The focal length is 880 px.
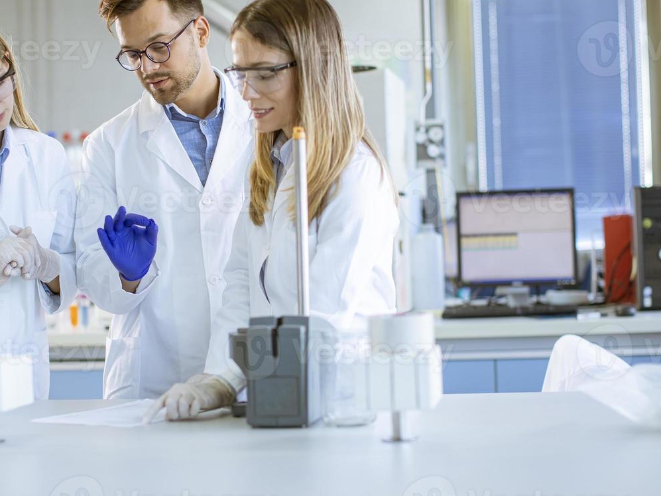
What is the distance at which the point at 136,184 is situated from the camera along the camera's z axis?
78.2 inches

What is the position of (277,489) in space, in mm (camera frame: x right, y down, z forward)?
(-58, 262, 960)

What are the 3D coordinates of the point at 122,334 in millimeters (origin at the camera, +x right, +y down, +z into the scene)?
(-477, 198, 2002)

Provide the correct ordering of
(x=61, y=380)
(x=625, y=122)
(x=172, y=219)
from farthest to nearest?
(x=625, y=122) > (x=61, y=380) > (x=172, y=219)

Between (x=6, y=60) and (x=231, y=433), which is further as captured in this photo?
(x=6, y=60)

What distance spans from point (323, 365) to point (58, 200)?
103cm

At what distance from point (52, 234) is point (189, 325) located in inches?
14.6

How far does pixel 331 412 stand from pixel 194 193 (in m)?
0.95

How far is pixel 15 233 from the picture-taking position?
1710 mm

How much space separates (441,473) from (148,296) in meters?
1.13

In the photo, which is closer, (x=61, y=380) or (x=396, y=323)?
(x=396, y=323)

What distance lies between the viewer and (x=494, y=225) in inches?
140

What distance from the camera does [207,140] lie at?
2060 mm

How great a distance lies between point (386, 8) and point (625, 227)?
228 centimetres

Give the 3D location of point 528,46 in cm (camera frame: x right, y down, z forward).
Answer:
(120, -123, 534)

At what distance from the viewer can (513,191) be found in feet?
11.7

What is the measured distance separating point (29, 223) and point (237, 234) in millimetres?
530

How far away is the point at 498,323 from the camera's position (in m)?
3.13

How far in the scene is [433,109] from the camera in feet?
14.0

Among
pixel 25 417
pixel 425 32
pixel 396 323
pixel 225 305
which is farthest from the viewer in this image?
pixel 425 32

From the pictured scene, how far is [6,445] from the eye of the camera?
1.13 meters

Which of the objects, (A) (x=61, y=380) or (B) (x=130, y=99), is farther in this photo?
(B) (x=130, y=99)

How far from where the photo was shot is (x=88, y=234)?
1.91 meters
